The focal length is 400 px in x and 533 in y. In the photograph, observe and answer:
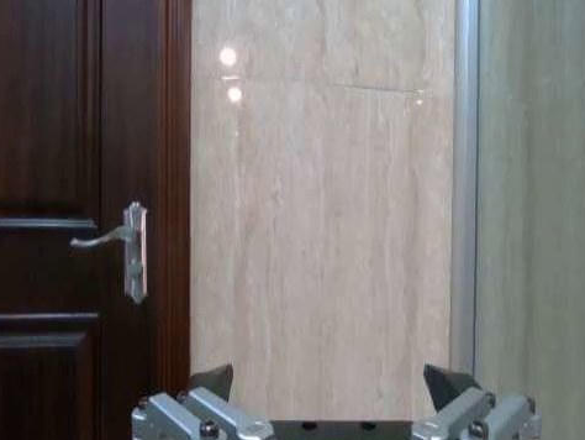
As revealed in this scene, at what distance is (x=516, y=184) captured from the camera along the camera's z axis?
2.164 feet

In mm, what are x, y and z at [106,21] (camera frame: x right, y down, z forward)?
(-365, -293, 820)

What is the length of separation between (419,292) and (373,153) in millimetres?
223

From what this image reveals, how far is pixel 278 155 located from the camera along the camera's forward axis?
0.75 meters

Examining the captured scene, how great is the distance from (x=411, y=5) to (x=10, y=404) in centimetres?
98.3

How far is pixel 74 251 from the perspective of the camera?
81.4 centimetres

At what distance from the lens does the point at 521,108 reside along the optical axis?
2.155 feet

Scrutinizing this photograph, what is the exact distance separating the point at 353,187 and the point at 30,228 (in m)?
0.64

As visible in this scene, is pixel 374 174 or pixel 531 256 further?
pixel 374 174

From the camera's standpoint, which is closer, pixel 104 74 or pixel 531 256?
pixel 531 256

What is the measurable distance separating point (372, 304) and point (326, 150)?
0.785ft

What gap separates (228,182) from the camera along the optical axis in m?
0.74

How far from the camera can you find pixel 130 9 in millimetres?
823

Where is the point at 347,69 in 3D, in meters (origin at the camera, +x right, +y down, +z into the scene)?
(0.106, -0.213, 0.767)

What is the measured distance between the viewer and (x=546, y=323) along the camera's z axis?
0.58 m

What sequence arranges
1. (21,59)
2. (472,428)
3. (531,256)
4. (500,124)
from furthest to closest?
(21,59), (500,124), (531,256), (472,428)

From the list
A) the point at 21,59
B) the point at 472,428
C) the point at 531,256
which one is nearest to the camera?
the point at 472,428

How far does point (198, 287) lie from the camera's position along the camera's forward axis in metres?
0.74

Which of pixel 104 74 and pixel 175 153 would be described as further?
pixel 104 74

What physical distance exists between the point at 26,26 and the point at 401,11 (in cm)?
72.7

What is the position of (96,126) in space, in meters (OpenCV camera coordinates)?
(-0.386, -0.138, 0.819)

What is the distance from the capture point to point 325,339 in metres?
0.76

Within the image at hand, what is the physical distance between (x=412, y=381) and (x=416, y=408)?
0.04 meters
